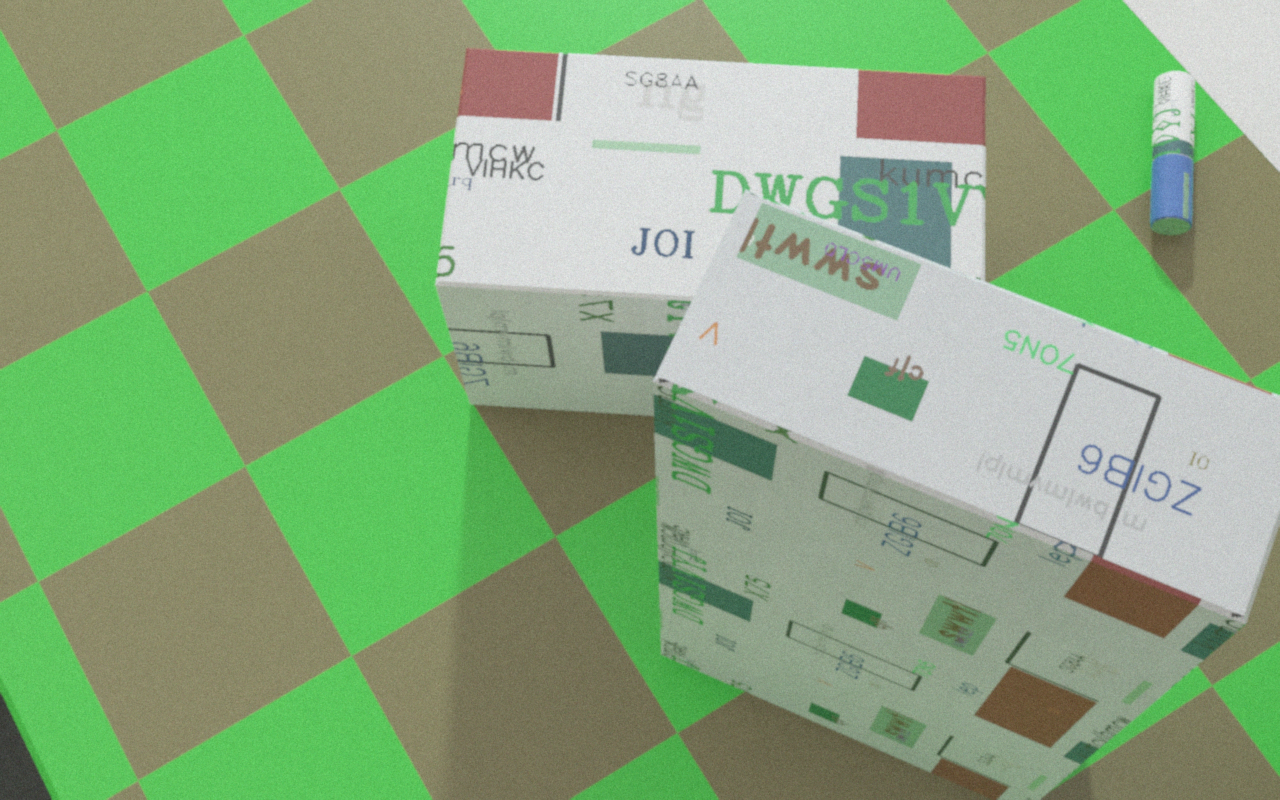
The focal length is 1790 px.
From where the camera sits, does the box @ <654, 191> lie nearer than the battery @ <1172, 153>? Answer yes or no.
Answer:
yes
From where the camera sits, does the spot at <1262, 193> lie nearer than the spot at <610, 172>? Answer yes or no.
Answer:
no
From where the camera sits, does the spot at <509, 156> lie nearer than the spot at <1251, 314>? Answer yes or no.
Answer:
yes
From where the camera sits, does the spot at <147, 728> lie nearer than the spot at <689, 448>? Answer yes or no.
Answer:
no
What's the distance to the spot at <1069, 81> from the camera position? Tell me briefly.
Answer:
I'd say 48.5 centimeters.
